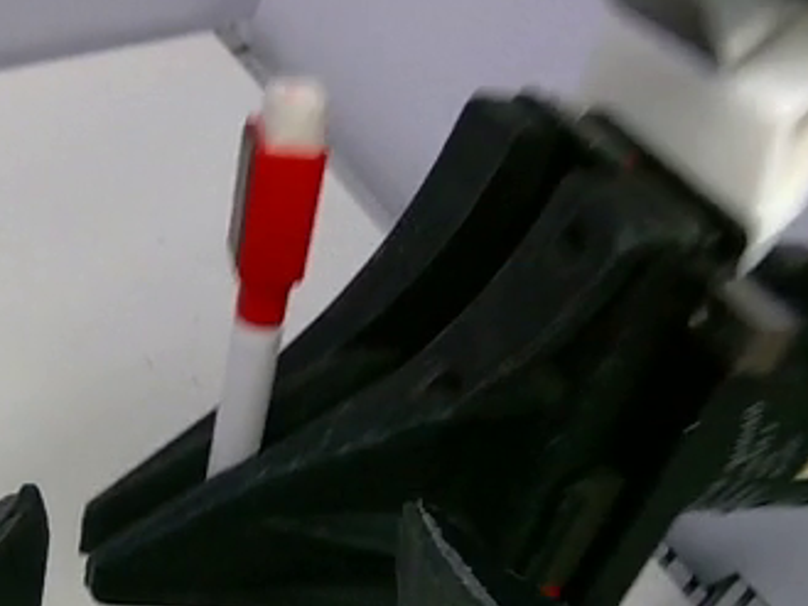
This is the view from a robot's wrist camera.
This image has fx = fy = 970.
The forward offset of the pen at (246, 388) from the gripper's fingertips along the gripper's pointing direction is 3 centimeters.
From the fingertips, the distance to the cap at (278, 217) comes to 5 centimeters.
